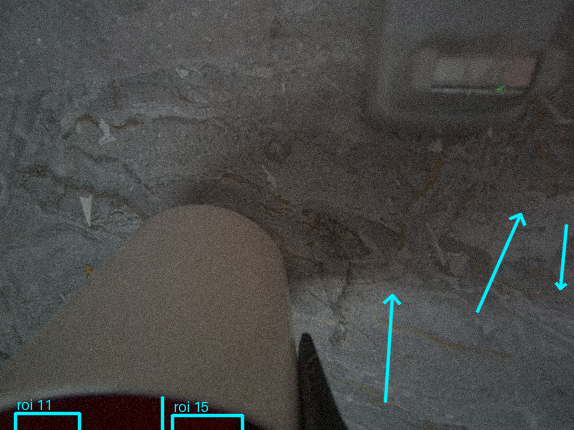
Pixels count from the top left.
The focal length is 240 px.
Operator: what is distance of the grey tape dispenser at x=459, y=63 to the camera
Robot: approximately 6.8 cm
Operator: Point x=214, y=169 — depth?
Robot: approximately 13.5 cm
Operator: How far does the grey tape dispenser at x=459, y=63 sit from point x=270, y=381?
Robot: approximately 9.6 cm
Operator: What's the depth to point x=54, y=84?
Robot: approximately 14.5 cm
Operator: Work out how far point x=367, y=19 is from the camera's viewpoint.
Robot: approximately 10.6 cm
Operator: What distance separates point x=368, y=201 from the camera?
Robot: approximately 12.2 cm
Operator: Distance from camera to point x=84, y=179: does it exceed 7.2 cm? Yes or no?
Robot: yes
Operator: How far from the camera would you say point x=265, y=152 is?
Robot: approximately 12.8 cm
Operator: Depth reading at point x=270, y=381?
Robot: approximately 6.1 cm
